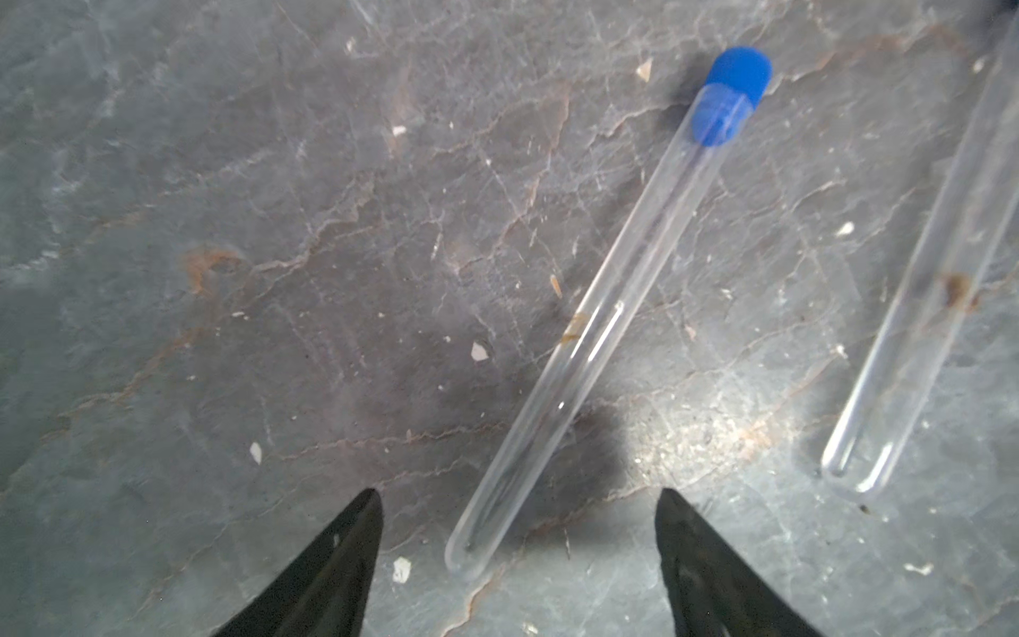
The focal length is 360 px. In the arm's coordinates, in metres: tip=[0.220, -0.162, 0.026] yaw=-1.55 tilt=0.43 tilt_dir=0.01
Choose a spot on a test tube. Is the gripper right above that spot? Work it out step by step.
Test tube: at (727, 100)
Spot straight below the gripper: (514, 477)
Gap right in the picture ≈ 0.059 m
Gap up in the picture ≈ 0.104 m
Picture right, in the arm's axes = (cos(yaw), sin(yaw)) = (cos(-1.55), sin(-1.55)) = (0.021, -1.000)
Picture up, in the arm's axes = (-sin(yaw), cos(yaw)) = (1.000, 0.021)
Move = gap right × picture right + gap up × picture up = 0.059 × (0.021, -1.000) + 0.104 × (1.000, 0.021) = (0.105, -0.057) m
Target = tip + move = (0.220, -0.162) + (0.105, -0.057) = (0.325, -0.219) m
Distance to move = √(0.105² + (-0.057)²) = 0.119 m
Lined up (within 0.02 m)? 0.119 ≥ 0.02, so no
